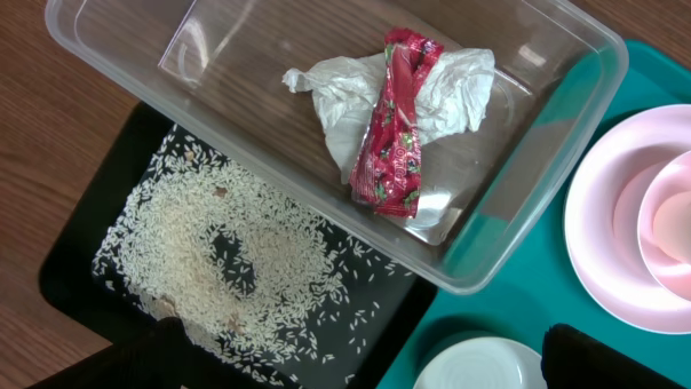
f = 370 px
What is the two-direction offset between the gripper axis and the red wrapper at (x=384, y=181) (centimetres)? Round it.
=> 1 centimetre right and 3 centimetres down
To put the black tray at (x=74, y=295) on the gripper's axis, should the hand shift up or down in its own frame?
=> down
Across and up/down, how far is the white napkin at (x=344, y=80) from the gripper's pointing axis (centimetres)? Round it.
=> 2 centimetres left and 4 centimetres up
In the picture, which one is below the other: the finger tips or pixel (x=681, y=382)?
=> pixel (x=681, y=382)
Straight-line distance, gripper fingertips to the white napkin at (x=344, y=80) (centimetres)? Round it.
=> 21 centimetres
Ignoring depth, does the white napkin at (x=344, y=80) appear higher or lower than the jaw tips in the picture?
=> higher
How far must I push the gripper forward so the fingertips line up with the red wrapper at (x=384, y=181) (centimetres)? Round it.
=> 18 centimetres
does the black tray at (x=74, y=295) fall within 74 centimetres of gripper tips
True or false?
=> true
